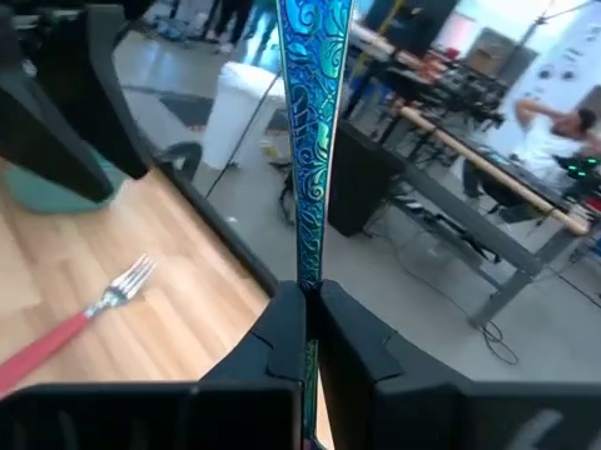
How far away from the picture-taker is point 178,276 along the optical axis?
49.2 cm

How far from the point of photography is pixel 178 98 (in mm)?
3160

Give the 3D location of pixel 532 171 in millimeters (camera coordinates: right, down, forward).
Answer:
(1472, -338, 2663)

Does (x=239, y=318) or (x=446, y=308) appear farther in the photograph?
(x=446, y=308)

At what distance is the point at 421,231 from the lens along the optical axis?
3.335m

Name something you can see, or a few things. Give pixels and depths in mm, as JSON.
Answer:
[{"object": "blue patterned utensil", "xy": [313, 138], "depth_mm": 86}, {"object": "red-handled fork", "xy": [65, 331], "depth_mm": 357}]

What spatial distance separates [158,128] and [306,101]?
2767 millimetres

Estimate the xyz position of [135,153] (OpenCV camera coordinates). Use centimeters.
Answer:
(-7.9, -3.5, 19.0)

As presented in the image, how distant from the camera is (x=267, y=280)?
1.806 feet

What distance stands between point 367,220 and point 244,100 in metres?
1.081

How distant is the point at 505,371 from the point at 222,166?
2080mm

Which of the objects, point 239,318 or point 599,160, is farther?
point 599,160

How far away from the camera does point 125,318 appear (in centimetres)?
40.8

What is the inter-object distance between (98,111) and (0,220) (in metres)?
0.336

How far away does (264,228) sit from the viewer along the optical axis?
2.330 meters

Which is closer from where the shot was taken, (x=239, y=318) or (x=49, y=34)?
(x=49, y=34)

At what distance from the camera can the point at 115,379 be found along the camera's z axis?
1.169 ft

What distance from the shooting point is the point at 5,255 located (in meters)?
0.392
